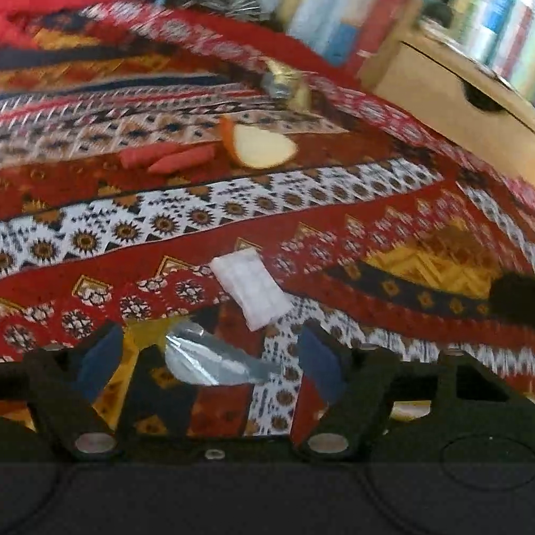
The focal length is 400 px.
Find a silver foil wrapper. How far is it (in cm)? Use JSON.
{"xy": [212, 362], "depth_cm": 18.7}
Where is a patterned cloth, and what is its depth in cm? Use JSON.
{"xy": [31, 237], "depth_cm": 19.6}
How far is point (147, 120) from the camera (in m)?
0.266
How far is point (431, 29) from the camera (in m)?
0.327
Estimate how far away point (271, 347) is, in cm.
20.0
